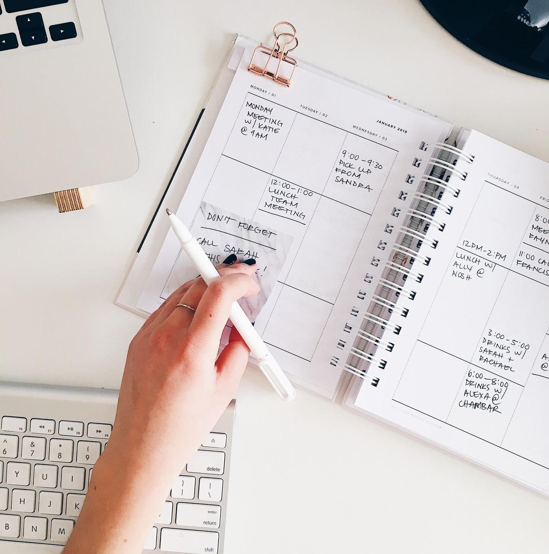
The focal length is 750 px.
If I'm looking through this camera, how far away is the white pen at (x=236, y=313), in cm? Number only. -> 47.8
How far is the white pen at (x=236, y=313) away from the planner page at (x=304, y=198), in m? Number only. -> 0.094
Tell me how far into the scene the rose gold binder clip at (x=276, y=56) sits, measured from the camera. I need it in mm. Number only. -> 508
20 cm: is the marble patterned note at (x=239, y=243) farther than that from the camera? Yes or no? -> yes
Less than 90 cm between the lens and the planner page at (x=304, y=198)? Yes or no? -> yes
